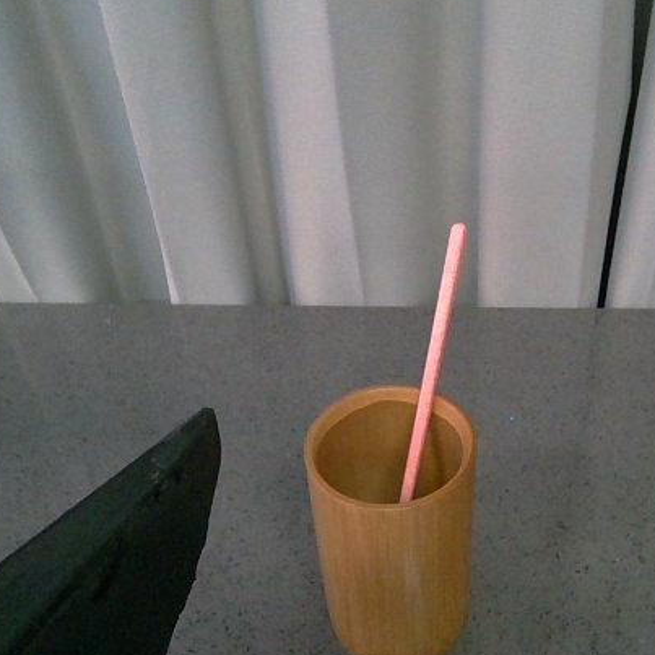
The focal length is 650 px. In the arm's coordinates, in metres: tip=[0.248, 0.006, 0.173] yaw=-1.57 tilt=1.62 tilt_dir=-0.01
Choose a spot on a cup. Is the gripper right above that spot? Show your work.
Cup: pixel (395, 559)
Spot straight below the gripper: below the image
Gap right in the image ≈ -0.024 m
Gap up in the image ≈ 0.121 m
Image right, in the arm's axes = (cos(yaw), sin(yaw)) = (cos(-1.57), sin(-1.57)) = (0.001, -1.000)
Image up, in the arm's axes = (-sin(yaw), cos(yaw)) = (1.000, 0.001)
Move = gap right × image right + gap up × image up = -0.024 × (0.001, -1.000) + 0.121 × (1.000, 0.001) = (0.121, 0.024) m
Target = tip + move = (0.248, 0.006) + (0.121, 0.024) = (0.369, 0.030) m
Length of the move = √(0.121² + 0.024²) = 0.123 m
Lined up (within 0.02 m)? 0.123 ≥ 0.02, so no
